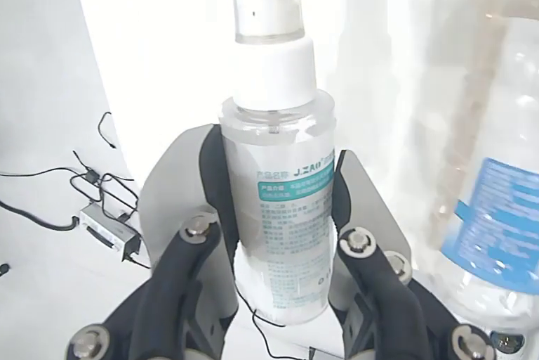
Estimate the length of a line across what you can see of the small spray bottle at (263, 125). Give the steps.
Actual size ~ 3.6 cm
Edges: (221, 125), (335, 125)
Apparent size = 335 - 221 = 114 px
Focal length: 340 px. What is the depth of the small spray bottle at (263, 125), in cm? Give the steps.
Distance from the camera = focal length * actual size / apparent size = 340 * 3.6 / 114 = 10.7 cm
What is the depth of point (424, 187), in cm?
18.0
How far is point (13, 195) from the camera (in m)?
1.629
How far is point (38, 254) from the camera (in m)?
1.794
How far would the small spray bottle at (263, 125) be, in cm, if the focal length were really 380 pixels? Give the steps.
Distance from the camera = focal length * actual size / apparent size = 380 * 3.6 / 114 = 12.0 cm
